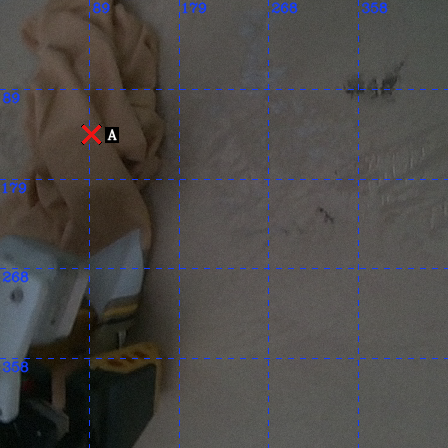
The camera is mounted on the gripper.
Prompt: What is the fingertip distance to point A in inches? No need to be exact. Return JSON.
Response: {"estimate_in": 10}

